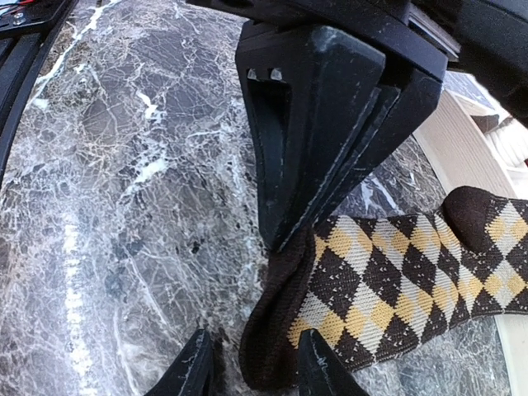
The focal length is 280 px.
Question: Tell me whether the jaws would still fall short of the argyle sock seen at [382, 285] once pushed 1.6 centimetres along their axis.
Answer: yes

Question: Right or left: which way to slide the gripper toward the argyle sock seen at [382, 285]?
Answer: right

